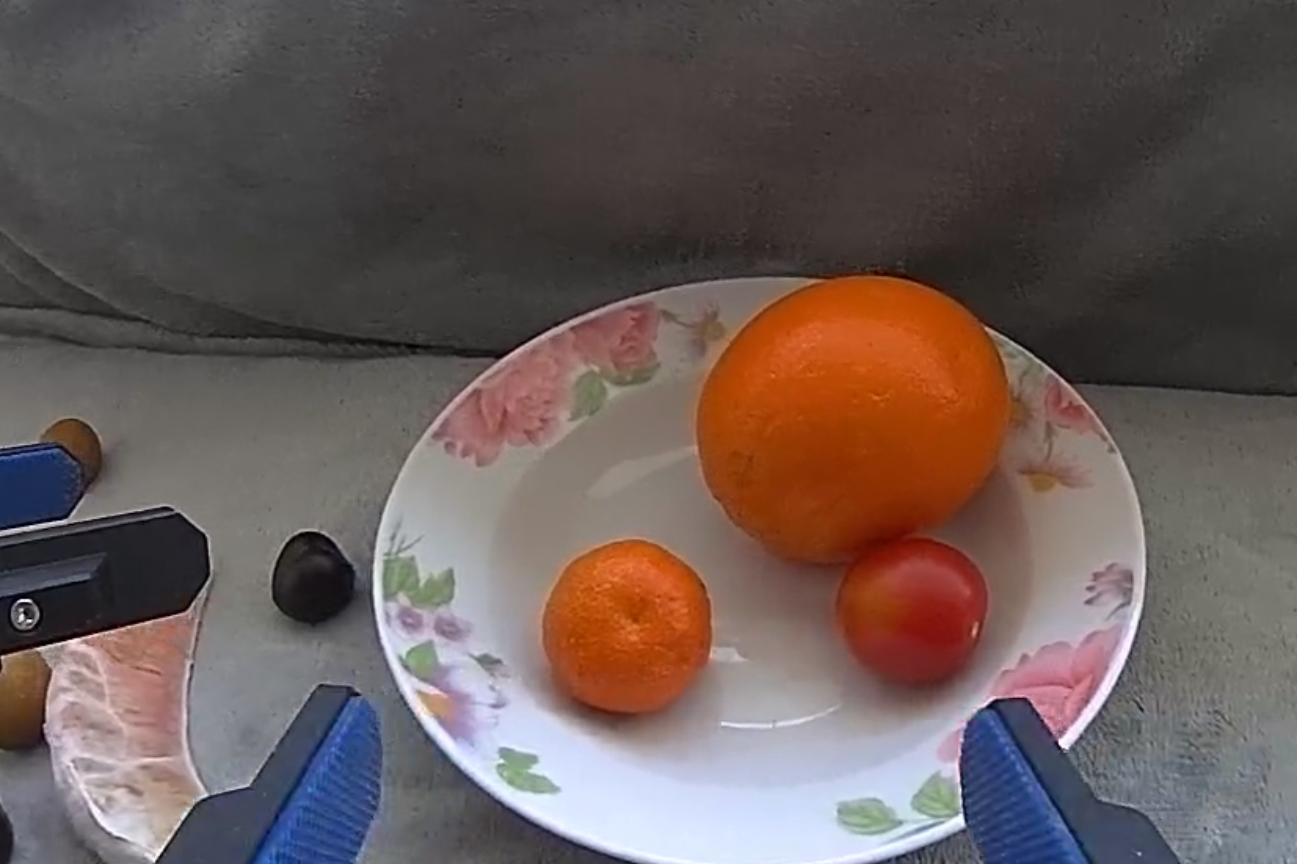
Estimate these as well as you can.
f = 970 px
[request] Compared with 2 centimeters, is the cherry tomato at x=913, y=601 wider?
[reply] yes
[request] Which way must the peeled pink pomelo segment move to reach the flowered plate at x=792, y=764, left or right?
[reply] right
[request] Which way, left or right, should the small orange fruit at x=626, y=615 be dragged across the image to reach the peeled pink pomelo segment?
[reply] left
